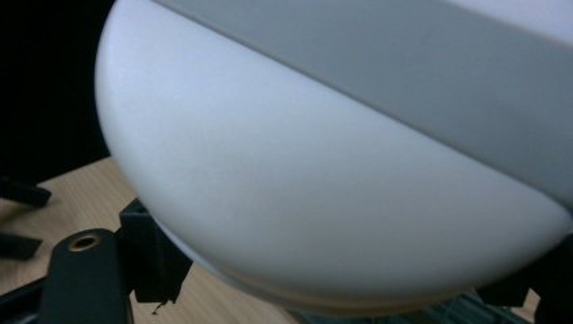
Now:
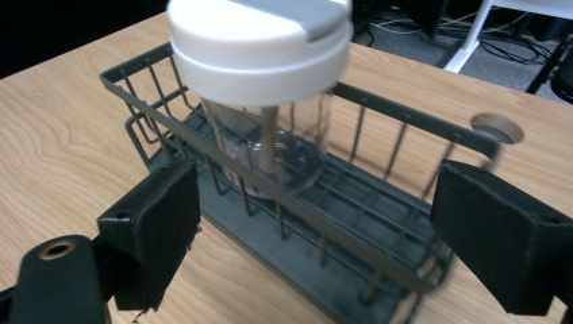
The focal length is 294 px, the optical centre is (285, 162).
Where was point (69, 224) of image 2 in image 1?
hidden
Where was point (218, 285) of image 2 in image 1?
out of view
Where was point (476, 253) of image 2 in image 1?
on the gripper
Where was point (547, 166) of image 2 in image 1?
out of view
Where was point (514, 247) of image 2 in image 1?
on the gripper
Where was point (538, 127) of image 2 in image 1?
out of view
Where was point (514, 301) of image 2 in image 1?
on the gripper
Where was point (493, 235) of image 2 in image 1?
on the gripper
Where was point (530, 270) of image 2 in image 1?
on the gripper
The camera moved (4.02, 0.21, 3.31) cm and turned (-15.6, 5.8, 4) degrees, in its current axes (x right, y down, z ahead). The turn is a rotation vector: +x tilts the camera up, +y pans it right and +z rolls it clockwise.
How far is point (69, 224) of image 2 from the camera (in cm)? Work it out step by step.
Same point in image 1: hidden, so can't triangulate
Depth by eye ≈ 23.8 cm
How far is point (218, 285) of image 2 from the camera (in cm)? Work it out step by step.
Same point in image 1: out of view, so can't triangulate
Depth by eye ≈ 20.3 cm
